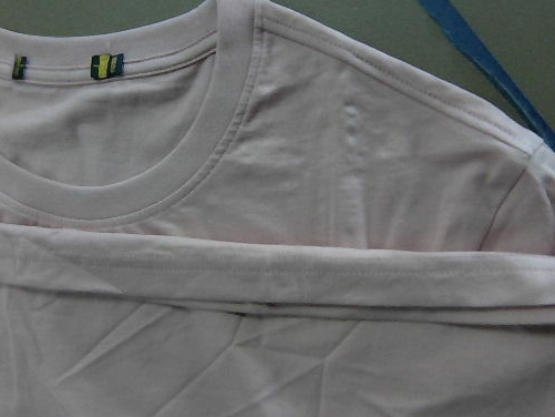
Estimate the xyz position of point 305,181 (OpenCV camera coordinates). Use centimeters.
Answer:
(1.2, -1.2, 23.0)

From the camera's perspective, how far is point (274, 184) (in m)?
0.23

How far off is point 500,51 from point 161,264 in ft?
0.58

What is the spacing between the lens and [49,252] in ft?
0.85

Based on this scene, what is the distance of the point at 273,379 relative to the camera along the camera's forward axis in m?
0.23

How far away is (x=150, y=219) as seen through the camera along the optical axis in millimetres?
249

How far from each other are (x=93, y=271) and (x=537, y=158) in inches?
8.20

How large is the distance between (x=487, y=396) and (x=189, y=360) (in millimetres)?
132

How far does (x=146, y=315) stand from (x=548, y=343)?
0.18 meters

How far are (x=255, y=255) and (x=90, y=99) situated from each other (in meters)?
0.12

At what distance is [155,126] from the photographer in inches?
9.76

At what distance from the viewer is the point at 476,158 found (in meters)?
0.21

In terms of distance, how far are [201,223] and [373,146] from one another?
8.7 centimetres

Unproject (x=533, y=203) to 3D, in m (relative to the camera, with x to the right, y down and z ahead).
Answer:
(0.104, -0.002, 0.206)

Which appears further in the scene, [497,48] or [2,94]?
[2,94]

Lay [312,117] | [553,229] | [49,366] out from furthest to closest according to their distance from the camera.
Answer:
[49,366] > [312,117] > [553,229]

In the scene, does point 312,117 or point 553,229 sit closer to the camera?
point 553,229

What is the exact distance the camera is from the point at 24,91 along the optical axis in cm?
26.6

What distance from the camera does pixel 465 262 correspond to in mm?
208

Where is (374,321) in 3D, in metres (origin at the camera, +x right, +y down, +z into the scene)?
(0.042, 0.049, 0.223)

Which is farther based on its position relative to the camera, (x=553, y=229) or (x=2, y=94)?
(x=2, y=94)

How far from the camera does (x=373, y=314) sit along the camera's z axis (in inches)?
8.71

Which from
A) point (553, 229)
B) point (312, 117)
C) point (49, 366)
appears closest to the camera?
point (553, 229)
